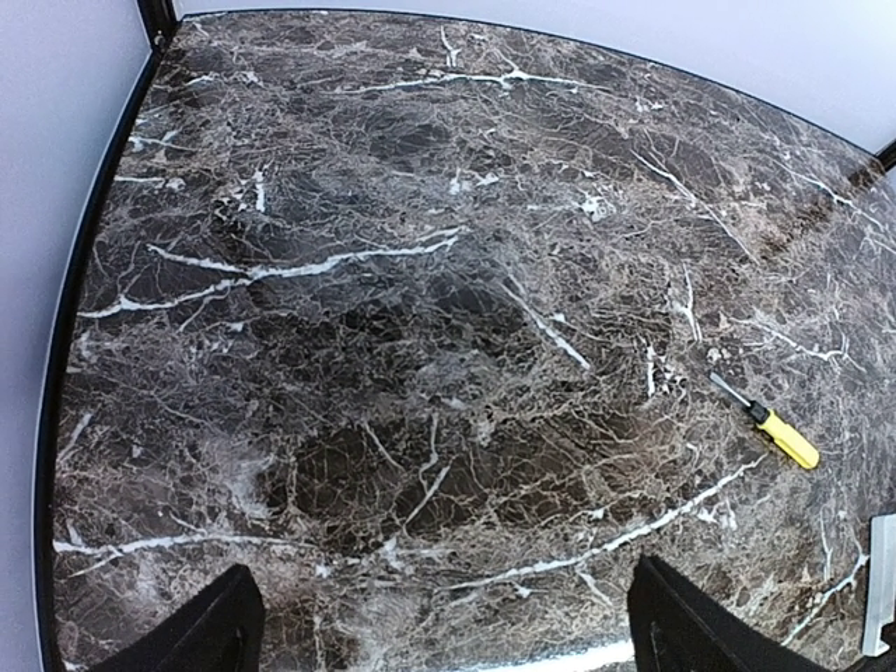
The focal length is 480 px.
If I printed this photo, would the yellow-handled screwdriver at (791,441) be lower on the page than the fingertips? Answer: no
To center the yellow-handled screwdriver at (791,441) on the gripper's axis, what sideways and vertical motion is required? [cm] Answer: right 29.6 centimeters / down 12.4 centimeters
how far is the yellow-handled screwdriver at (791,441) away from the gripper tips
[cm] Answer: 37.7 centimeters
